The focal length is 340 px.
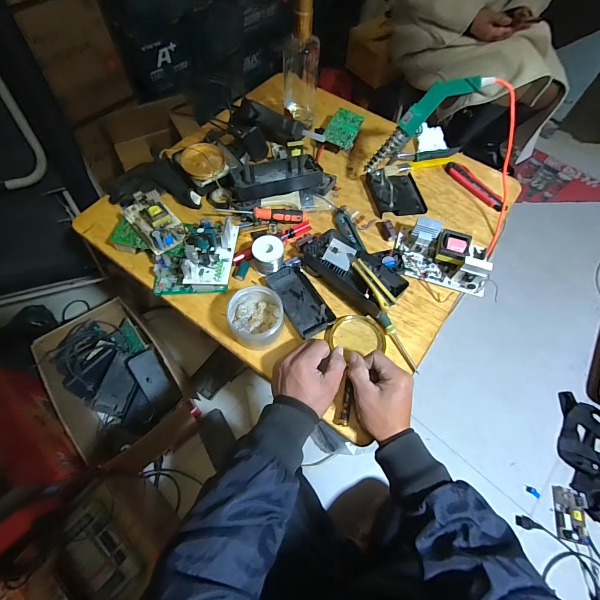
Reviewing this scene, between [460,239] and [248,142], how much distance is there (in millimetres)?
444

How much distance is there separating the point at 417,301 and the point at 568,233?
1211mm

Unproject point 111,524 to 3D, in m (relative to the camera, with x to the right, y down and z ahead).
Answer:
(-0.332, 0.396, 0.592)

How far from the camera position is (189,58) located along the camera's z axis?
3.719 ft

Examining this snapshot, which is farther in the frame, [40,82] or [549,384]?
[549,384]

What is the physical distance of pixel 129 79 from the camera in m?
1.10

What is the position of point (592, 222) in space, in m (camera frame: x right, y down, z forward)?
(1.181, -0.313, 1.358)

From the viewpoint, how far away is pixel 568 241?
1353mm

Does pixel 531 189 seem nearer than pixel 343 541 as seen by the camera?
No

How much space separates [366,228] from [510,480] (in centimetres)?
84.2

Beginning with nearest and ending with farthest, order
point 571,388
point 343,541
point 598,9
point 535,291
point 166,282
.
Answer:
point 166,282 → point 343,541 → point 571,388 → point 535,291 → point 598,9

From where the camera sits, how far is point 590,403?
101.0cm

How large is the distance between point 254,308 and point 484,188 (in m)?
0.53

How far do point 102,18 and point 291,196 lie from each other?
2.909 ft

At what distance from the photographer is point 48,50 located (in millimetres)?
910

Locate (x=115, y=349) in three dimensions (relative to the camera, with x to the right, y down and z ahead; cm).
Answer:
(-51.1, 13.8, 93.0)

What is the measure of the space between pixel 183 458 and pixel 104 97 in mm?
1143

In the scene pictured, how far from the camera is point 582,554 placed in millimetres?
839

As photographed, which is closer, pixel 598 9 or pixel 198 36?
pixel 198 36

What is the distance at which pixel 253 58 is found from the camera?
4.474ft

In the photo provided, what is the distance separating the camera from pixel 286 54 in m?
0.66

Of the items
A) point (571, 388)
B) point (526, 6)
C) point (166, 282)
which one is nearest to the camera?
point (166, 282)

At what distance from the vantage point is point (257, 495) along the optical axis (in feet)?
1.16
